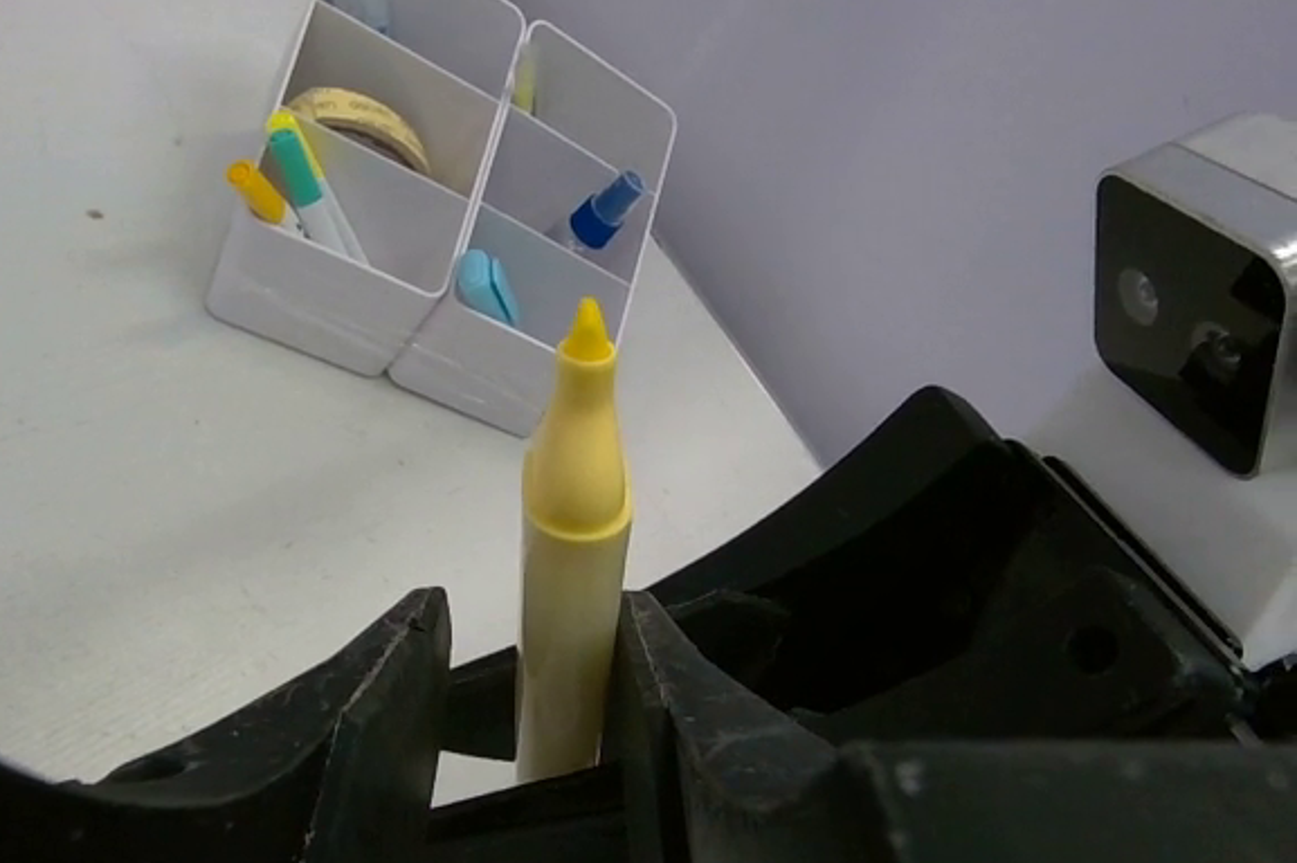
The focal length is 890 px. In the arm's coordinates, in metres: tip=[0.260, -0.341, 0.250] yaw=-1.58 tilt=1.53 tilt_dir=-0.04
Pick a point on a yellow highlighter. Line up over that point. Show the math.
Yellow highlighter: pixel (574, 466)
Where the gripper would land: (465, 657)
Offset right in the image: about -0.021 m (measured in the arm's xy plane; from this camera angle, the point appears right of the landing spot)
Offset up in the image: about -0.006 m (measured in the arm's xy plane; from this camera angle, the point appears above the landing spot)
Image right, in the arm's axes = (cos(yaw), sin(yaw)) = (cos(-1.58), sin(-1.58)) = (-0.009, -1.000)
Image up, in the arm's axes = (-sin(yaw), cos(yaw)) = (1.000, -0.009)
Move = offset right * image right + offset up * image up = -0.021 * (-0.009, -1.000) + (-0.006) * (1.000, -0.009) = (-0.006, 0.021) m
Target = tip + move = (0.260, -0.341) + (-0.006, 0.021) = (0.254, -0.320) m
Distance to move = sqrt((-0.006)^2 + 0.021^2) = 0.022 m
Lined up to begin with (within 0.02 m)? 0.022 >= 0.02, so no
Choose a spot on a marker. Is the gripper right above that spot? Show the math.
Marker: pixel (250, 185)
Where the gripper would land: (465, 657)
Offset right in the image: about -0.058 m
Offset up in the image: about 0.233 m
Image right, in the arm's axes = (cos(yaw), sin(yaw)) = (cos(-1.58), sin(-1.58)) = (-0.009, -1.000)
Image up, in the arm's axes = (-sin(yaw), cos(yaw)) = (1.000, -0.009)
Move = offset right * image right + offset up * image up = -0.058 * (-0.009, -1.000) + 0.233 * (1.000, -0.009) = (0.234, 0.056) m
Target = tip + move = (0.260, -0.341) + (0.234, 0.056) = (0.494, -0.285) m
Distance to move = sqrt(0.234^2 + 0.056^2) = 0.241 m
Lined up (within 0.02 m)? 0.241 >= 0.02, so no
